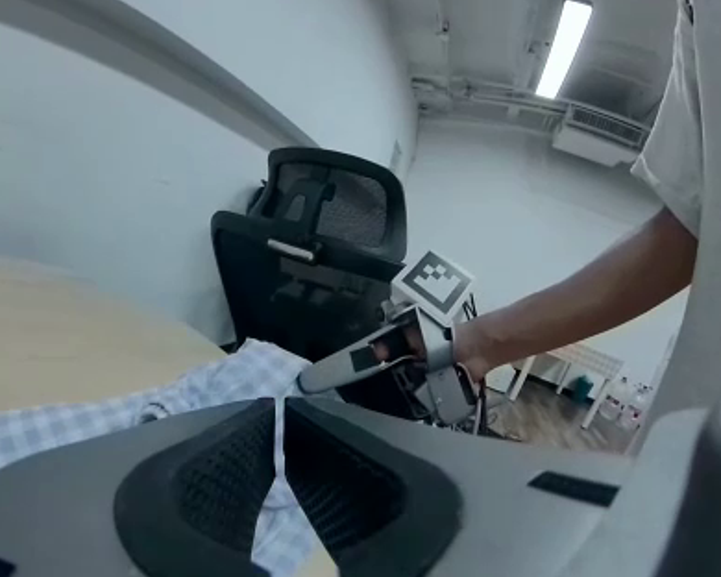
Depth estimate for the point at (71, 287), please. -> 0.32 meters
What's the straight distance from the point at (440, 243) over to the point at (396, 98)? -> 1.85 meters
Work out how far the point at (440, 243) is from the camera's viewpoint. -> 3.74 meters
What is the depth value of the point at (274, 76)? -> 1.05 meters
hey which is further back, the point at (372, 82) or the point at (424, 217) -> the point at (424, 217)
